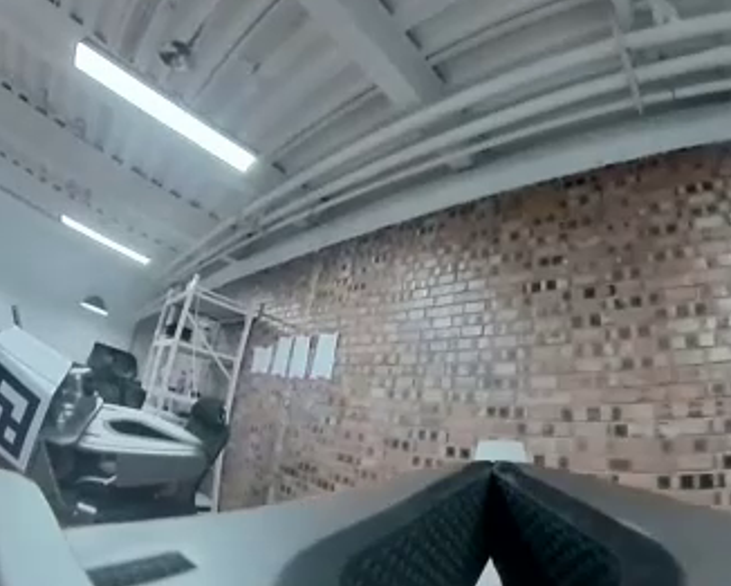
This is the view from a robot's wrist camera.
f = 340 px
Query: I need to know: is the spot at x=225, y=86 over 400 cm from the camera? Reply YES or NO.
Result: NO.
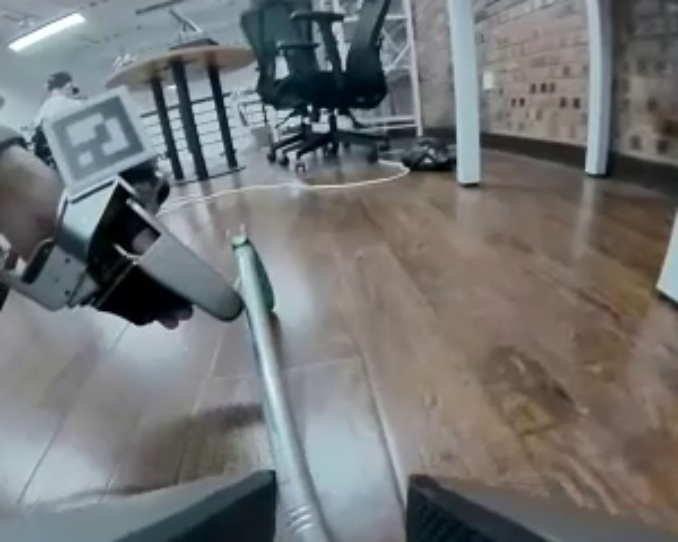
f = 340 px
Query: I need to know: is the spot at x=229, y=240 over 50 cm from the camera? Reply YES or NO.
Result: YES.
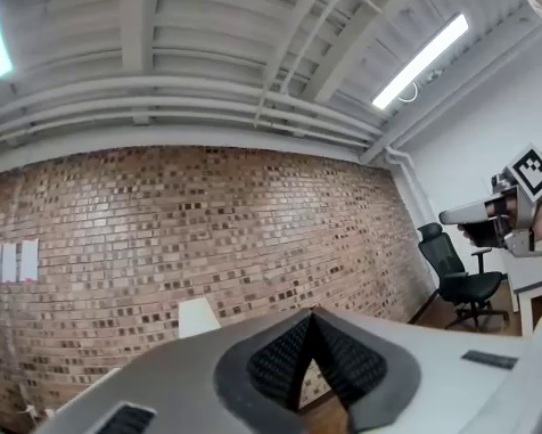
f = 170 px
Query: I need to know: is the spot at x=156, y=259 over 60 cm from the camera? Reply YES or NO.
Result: YES.
